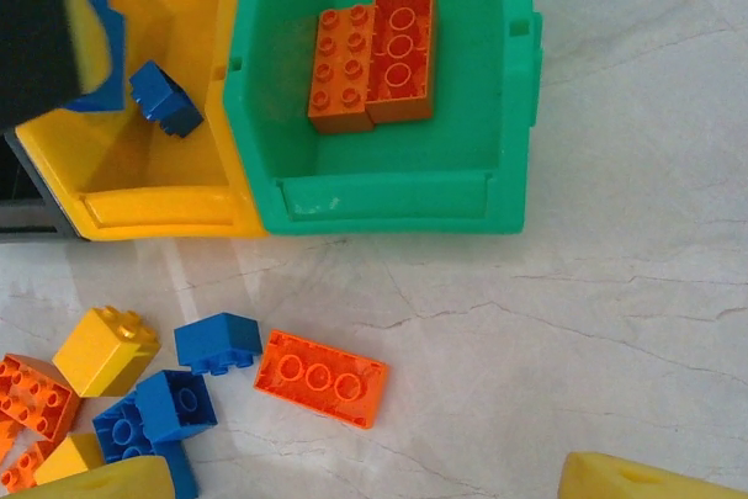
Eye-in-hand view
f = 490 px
Would the green bin @ column 387, row 203 come within reach after the fingertips travel 300 mm straight toward it?
1. Yes 2. No
1.
Quick question: the yellow brick @ column 105, row 350 or the orange plate @ column 319, row 378, which is farther from the gripper's fingertips?
1. the yellow brick 2. the orange plate
1.
